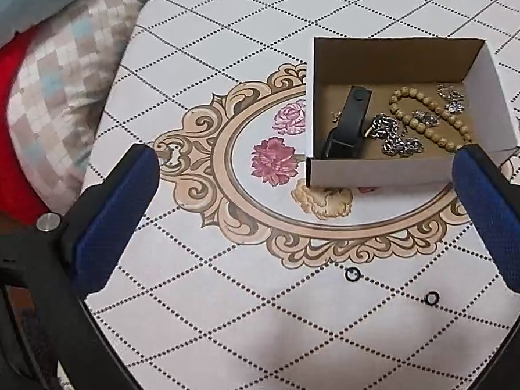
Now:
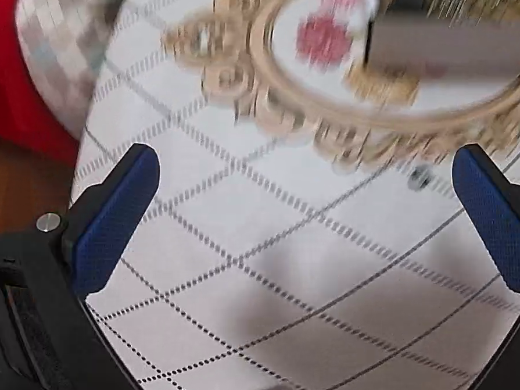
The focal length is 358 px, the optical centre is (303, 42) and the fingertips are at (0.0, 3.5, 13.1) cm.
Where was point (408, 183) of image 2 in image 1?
[344, 277]
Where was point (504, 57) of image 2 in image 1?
[427, 177]
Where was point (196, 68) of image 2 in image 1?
[169, 179]
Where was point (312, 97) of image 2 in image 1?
[264, 210]
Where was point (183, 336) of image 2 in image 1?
[166, 388]
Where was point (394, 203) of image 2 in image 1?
[333, 291]
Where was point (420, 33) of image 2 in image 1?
[351, 164]
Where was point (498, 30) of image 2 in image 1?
[420, 158]
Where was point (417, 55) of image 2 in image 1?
[350, 181]
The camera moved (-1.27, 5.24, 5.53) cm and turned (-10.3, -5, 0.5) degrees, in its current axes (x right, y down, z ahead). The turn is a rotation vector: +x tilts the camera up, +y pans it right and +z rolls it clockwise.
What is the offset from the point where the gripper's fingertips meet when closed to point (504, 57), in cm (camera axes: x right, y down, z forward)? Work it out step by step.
Match in image 1: (427, 177)
Lens distortion: too large to triangulate
Depth by eye ≈ 23.1 cm
Right of the camera ≈ 14.7 cm
Down from the camera ≈ 1.1 cm
From the fingertips = (right, down, depth) - fingertips = (14.7, 1.1, 23.1) - (0.0, 3.5, 13.1) = (14.7, -2.4, 10.0) cm
Would the fingertips close on that exact spot? no
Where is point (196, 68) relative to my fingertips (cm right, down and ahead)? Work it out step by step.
Match in image 1: (169, 179)
Lens distortion: too large to triangulate
Depth by eye ≈ 27.4 cm
Right of the camera ≈ -8.4 cm
Down from the camera ≈ 2.1 cm
From the fingertips = (right, down, depth) - fingertips = (-8.4, 2.1, 27.4) - (0.0, 3.5, 13.1) = (-8.4, -1.4, 14.3) cm
Would the fingertips close on that exact spot? no
